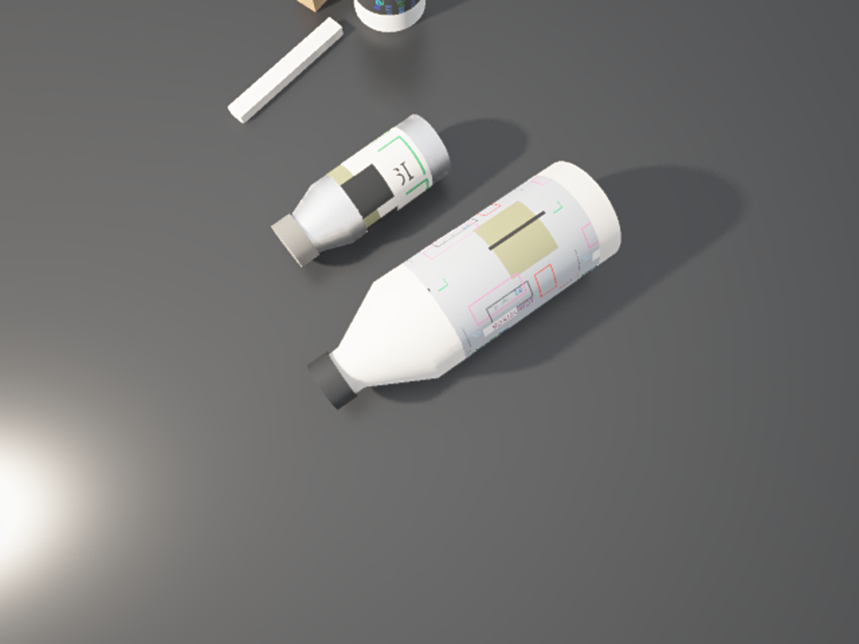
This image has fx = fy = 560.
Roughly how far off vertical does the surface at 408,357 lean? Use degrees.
43

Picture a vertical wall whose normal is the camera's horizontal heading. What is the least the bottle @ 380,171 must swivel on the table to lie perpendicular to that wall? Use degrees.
52

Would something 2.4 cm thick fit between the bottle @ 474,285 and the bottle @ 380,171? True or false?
True.

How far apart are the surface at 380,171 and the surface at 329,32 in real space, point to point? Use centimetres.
13.8

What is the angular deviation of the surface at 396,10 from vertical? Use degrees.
1

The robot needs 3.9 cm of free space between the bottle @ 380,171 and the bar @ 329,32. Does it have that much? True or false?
True.

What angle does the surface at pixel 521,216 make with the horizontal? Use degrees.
17

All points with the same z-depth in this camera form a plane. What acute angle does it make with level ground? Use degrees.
14

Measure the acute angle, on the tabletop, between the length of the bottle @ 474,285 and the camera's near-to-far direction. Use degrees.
55

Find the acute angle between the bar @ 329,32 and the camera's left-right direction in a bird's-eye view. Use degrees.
48

